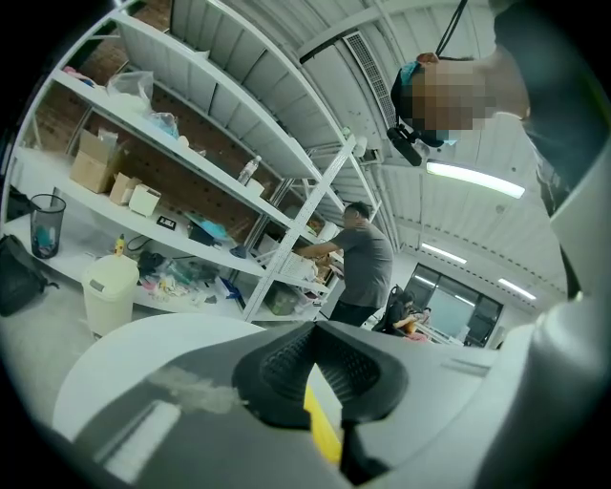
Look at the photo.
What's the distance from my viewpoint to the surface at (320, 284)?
around 170 cm

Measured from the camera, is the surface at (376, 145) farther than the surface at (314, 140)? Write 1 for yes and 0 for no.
1

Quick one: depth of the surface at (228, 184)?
around 65 cm

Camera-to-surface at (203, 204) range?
around 107 cm

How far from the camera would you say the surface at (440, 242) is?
around 291 cm

